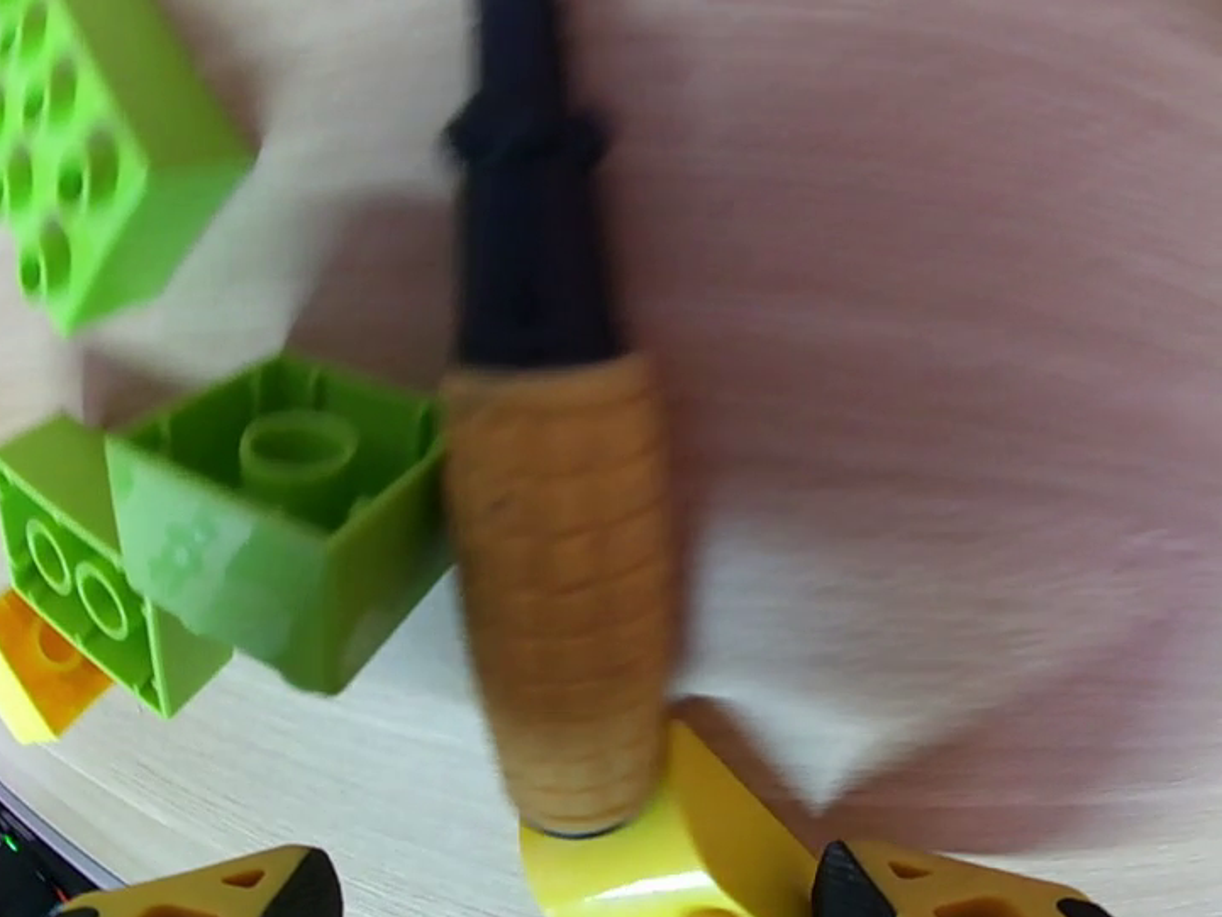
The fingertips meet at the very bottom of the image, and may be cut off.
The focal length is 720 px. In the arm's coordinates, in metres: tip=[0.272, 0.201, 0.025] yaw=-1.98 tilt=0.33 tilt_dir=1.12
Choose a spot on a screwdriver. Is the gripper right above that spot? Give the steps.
Screwdriver: at (561, 594)
Spot straight below the gripper: (584, 888)
Gap right in the image ≈ -0.001 m
Gap up in the image ≈ 0.050 m
Image right, in the arm's axes = (cos(yaw), sin(yaw)) = (cos(-1.98), sin(-1.98)) = (-0.398, -0.917)
Image up, in the arm's axes = (-sin(yaw), cos(yaw)) = (0.917, -0.398)
Move = gap right · image right + gap up · image up = -0.001 · (-0.398, -0.917) + 0.050 · (0.917, -0.398) = (0.046, -0.019) m
Goal = tip + move = (0.272, 0.201) + (0.046, -0.019) = (0.318, 0.182) m
Length of the move = √(0.046² + (-0.019)²) = 0.050 m
Lined up (within 0.02 m)? 0.050 ≥ 0.02, so no
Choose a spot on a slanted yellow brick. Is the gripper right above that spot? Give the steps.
Slanted yellow brick: at (663, 880)
Spot straight below the gripper: (584, 888)
Gap right in the image ≈ 0.011 m
Gap up in the image ≈ 0.008 m
Image right, in the arm's axes = (cos(yaw), sin(yaw)) = (cos(-1.98), sin(-1.98)) = (-0.398, -0.917)
Image up, in the arm's axes = (-sin(yaw), cos(yaw)) = (0.917, -0.398)
Move = gap right · image right + gap up · image up = 0.011 · (-0.398, -0.917) + 0.008 · (0.917, -0.398) = (0.003, -0.013) m
Goal = tip + move = (0.272, 0.201) + (0.003, -0.013) = (0.275, 0.188) m
Length of the move = √(0.003² + (-0.013)²) = 0.013 m
Lined up (within 0.02 m)? 0.013 < 0.02, so yes
